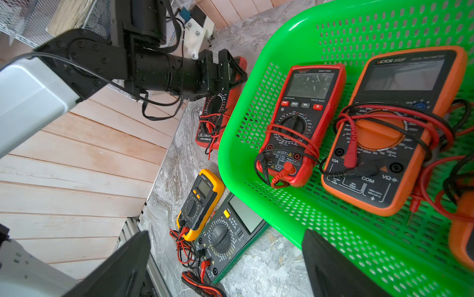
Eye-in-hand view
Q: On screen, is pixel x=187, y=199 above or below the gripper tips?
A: above
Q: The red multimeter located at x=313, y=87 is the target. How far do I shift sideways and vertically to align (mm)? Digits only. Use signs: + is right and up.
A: [+123, +52]
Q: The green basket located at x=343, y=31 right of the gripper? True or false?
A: true
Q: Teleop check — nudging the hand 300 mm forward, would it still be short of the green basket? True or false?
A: false
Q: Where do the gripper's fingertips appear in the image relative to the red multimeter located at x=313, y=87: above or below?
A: below
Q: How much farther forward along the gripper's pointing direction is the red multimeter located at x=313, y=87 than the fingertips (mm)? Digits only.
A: 188
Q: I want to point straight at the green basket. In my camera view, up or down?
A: up
